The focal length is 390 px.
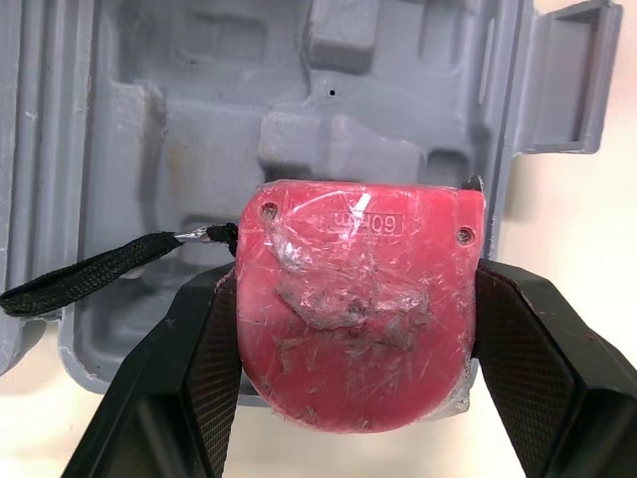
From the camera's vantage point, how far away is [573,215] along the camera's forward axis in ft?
0.446

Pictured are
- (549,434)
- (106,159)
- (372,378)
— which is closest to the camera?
(549,434)

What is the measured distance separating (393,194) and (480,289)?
0.029 meters

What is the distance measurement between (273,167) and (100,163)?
0.047 metres

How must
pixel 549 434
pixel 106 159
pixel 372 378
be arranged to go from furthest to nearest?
pixel 106 159
pixel 372 378
pixel 549 434

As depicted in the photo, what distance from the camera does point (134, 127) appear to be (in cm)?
10.7

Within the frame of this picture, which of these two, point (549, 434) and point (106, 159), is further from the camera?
point (106, 159)

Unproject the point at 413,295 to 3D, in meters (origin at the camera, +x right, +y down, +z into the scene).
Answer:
(0.021, 0.012, 0.085)

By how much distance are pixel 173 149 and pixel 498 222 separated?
3.86 inches

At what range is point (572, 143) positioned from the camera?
0.341 feet

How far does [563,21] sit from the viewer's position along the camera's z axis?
0.356ft

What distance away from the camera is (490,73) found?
117 millimetres

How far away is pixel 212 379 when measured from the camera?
69 mm

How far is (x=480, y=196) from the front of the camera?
0.295 ft

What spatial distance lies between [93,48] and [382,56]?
0.267 ft

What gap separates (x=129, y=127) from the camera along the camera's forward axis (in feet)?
0.349

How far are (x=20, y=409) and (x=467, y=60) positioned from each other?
17.6 centimetres

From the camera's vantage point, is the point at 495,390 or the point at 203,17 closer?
the point at 495,390

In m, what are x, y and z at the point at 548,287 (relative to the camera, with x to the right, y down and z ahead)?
(0.045, 0.009, 0.075)

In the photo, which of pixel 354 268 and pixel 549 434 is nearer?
pixel 549 434

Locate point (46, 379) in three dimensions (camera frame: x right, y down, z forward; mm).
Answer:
(-84, 44, 119)

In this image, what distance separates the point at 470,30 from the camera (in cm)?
12.0

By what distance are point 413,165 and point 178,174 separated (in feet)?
0.225
